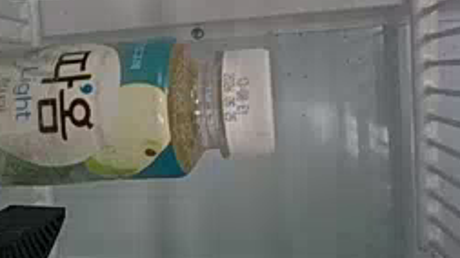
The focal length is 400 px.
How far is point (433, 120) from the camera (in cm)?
24.5
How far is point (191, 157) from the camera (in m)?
0.14
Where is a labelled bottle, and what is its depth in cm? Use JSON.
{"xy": [71, 113], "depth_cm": 13.4}
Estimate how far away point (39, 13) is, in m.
0.31
